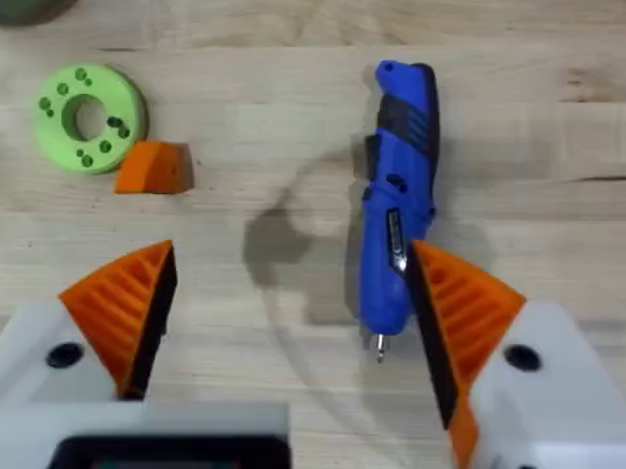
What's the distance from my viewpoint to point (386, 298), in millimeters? ~352 mm.
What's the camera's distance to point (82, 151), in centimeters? ~37.5 cm.
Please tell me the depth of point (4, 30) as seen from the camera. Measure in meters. ~0.383 m.
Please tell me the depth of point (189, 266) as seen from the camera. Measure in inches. ~15.7 in.
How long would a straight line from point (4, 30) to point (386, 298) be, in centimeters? ~38.4 cm.
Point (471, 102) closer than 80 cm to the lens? Yes.
